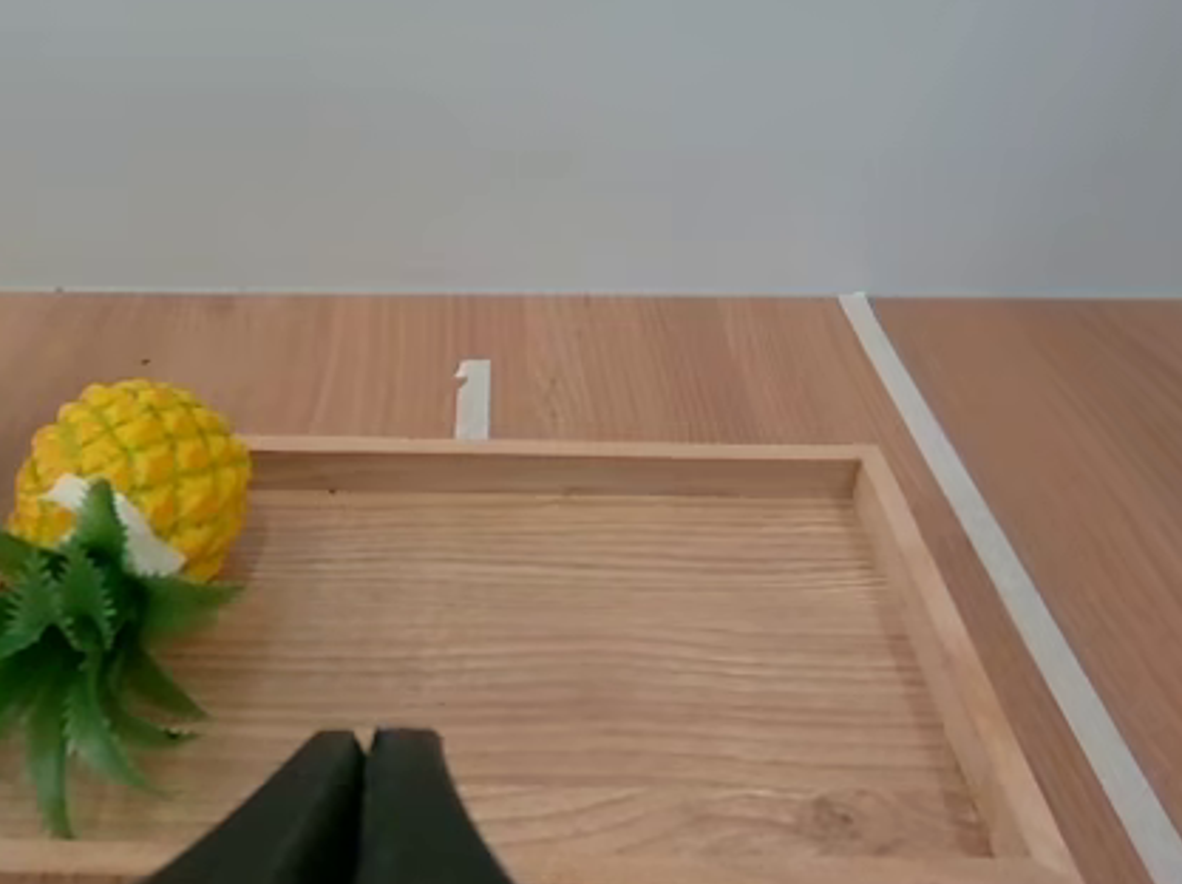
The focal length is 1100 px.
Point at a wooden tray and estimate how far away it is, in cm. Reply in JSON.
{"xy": [695, 672], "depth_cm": 28.9}
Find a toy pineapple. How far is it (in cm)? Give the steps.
Pixel: (128, 517)
Edges: (6, 732), (154, 382)
Size in the image = √((154 − 6)² + (732 − 382)²) = 380 px
True size ≈ 9.6 cm
Depth = focal length × true size ÷ size in the image = 1100 × 9.6 ÷ 380 = 27.8 cm
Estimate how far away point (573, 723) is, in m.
0.27
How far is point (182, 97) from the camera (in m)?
0.43
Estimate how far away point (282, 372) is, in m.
0.43
